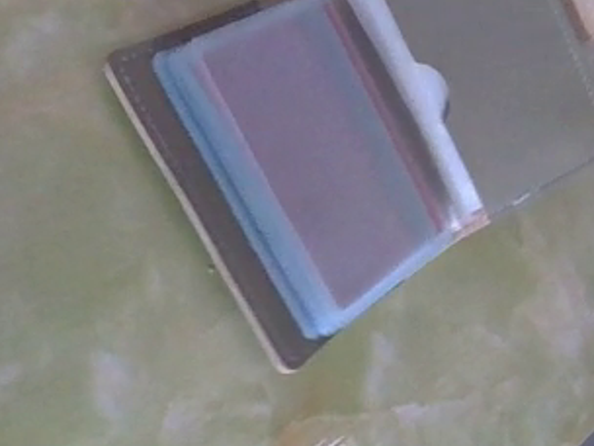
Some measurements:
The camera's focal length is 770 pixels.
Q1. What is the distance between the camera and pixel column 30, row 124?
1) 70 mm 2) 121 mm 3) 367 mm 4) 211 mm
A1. 4

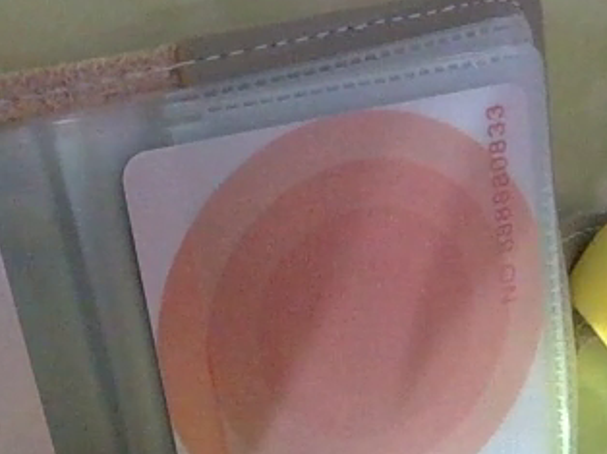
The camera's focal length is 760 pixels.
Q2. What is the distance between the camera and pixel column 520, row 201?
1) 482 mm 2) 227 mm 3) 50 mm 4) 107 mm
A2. 4

